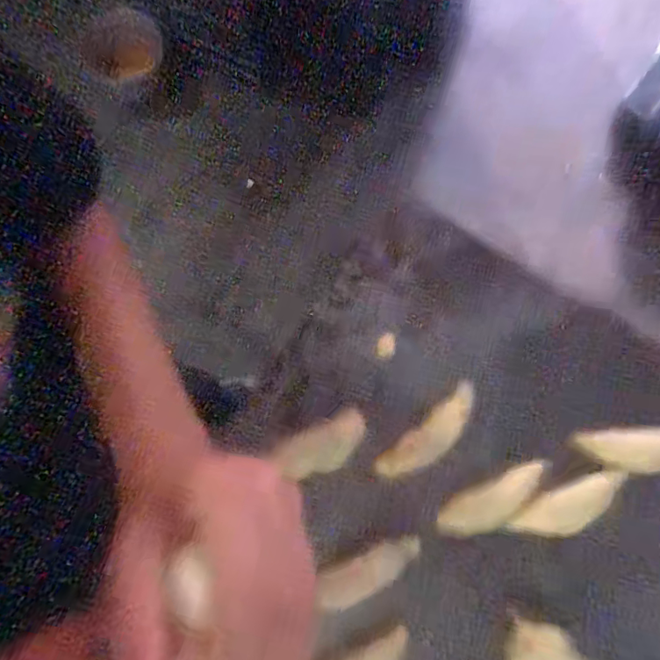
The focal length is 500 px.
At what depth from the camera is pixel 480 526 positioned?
401mm

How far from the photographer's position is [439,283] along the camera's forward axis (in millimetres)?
422

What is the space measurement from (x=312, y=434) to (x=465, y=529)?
0.14 metres

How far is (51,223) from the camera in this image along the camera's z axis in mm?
374

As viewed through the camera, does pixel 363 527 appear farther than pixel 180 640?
Yes

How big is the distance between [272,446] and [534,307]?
242 mm

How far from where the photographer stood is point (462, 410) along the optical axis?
0.41m

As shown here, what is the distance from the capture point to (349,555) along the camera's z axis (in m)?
0.39

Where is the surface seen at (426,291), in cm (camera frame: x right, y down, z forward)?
(8.3, -3.3, 42.3)

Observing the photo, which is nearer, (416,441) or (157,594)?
(157,594)

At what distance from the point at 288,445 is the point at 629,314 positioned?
2.077 ft

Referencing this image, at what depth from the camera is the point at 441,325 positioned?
1.398ft

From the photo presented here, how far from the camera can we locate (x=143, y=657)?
0.18 meters

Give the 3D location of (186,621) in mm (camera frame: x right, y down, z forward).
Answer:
(-49, 99, 184)

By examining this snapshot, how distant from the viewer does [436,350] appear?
42.5 cm

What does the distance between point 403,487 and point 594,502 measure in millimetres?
143

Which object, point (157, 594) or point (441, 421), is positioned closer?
point (157, 594)

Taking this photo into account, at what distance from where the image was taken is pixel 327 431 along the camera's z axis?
404mm

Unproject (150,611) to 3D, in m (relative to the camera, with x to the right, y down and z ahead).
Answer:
(-0.062, 0.097, 0.186)

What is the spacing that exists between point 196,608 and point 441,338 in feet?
0.96

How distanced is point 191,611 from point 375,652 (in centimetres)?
27.3
